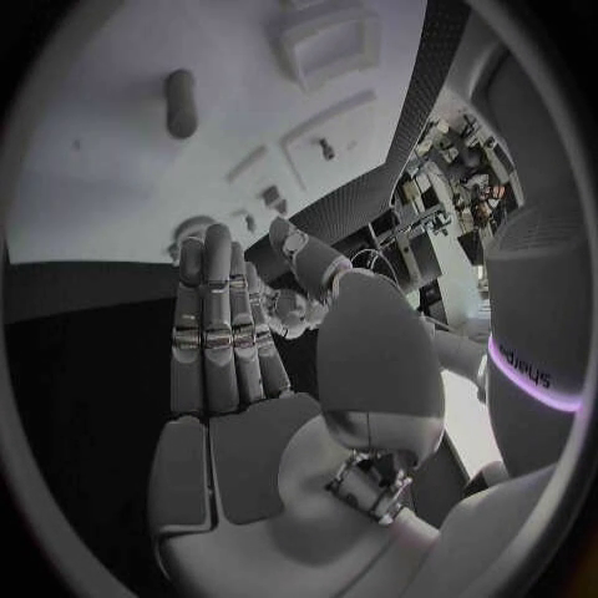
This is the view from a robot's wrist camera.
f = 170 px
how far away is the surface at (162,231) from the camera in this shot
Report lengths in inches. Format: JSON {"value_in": 6.4}
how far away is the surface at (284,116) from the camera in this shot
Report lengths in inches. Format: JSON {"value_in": 4.6}
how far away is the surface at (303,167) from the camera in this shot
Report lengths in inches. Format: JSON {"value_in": 7.7}
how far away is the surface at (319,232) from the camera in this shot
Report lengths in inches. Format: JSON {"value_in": 19.0}
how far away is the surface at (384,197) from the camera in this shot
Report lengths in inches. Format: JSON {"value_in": 17.2}
